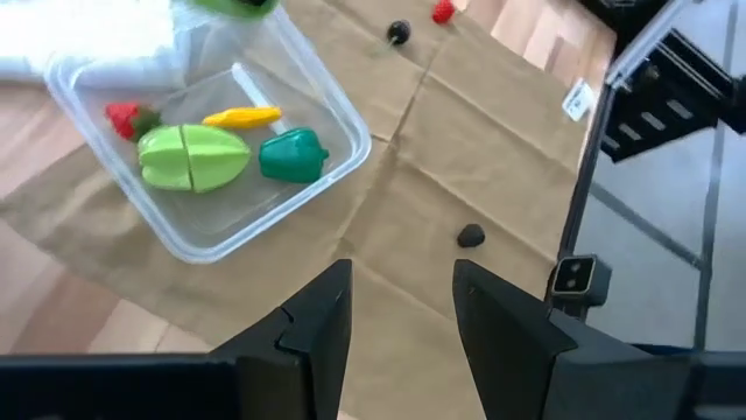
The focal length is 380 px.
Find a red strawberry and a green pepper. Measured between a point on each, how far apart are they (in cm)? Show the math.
Red strawberry: pixel (122, 117), depth ≈ 27.8 cm
Green pepper: pixel (291, 158), depth ≈ 30.9 cm
Offset across the image ≈ 12.2 cm
Depth offset = 30.9 - 27.8 = 3.1 cm
Total distance = sqrt(offset across the image^2 + depth offset^2) = sqrt(12.2^2 + 3.1^2) = 12.6 cm
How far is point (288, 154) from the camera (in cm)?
30.9
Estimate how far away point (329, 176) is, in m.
0.289
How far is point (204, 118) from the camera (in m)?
0.327
